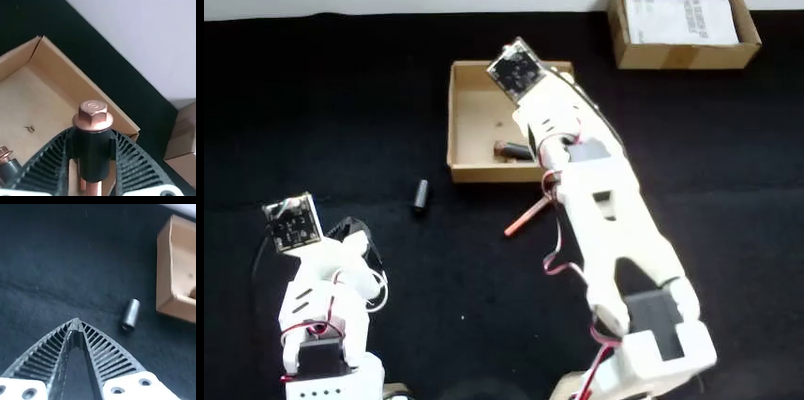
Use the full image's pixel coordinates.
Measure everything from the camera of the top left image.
Estimate, in the real 3D scene, the distance from the spot at (60, 35) to the spot at (53, 29). Report lengths in mm.
Answer:
15 mm
what is distance between the spot at (82, 42) and the sleeved bolt at (92, 120)
A. 556 mm
B. 281 mm
C. 1102 mm
Answer:
B
From where this photo was taken, how far away is the sleeved bolt at (92, 120)?
A. 108 mm
B. 50 mm
C. 73 mm
D. 34 mm
Answer:
A
How far off is the spot at (84, 10) from whoever took this picture?
A. 188 mm
B. 384 mm
C. 784 mm
D. 1600 mm
Answer:
B
I want to know how far the spot at (176, 194) is from the camera.
A. 143 mm
B. 81 mm
C. 46 mm
D. 26 mm
Answer:
B
